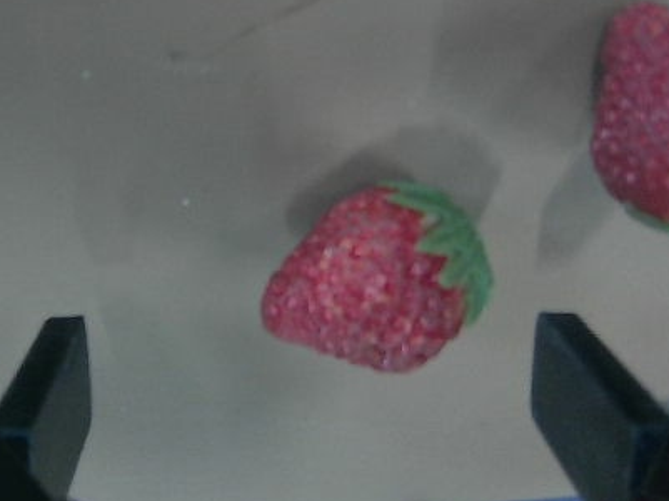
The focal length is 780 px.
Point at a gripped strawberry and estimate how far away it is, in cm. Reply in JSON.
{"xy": [391, 274], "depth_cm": 12.5}
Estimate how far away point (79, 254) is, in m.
0.15
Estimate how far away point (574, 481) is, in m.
0.13
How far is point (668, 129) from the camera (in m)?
0.11
